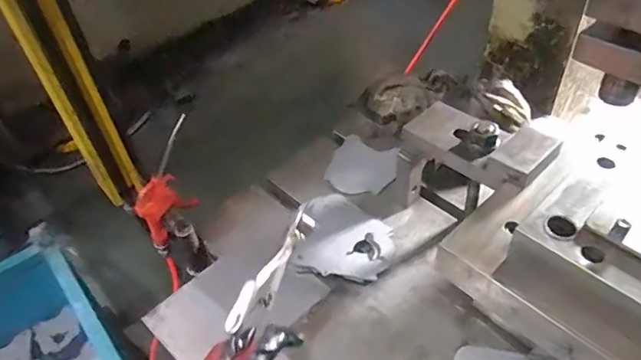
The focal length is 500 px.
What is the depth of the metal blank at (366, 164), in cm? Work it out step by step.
Edges: (324, 173), (396, 173)
Physical size ≈ 11.8 cm
Size in pixels = 396 − 324 = 72 px
Depth = focal length × physical size / size in pixels = 500 × 11.8 / 72 = 81.9 cm
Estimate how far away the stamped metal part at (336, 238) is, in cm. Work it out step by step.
Edges: (298, 245), (388, 266)
Physical size ≈ 13.2 cm
Size in pixels = √((388 − 298)² + (266 − 245)²) = 92 px
Depth = focal length × physical size / size in pixels = 500 × 13.2 / 92 = 71.7 cm
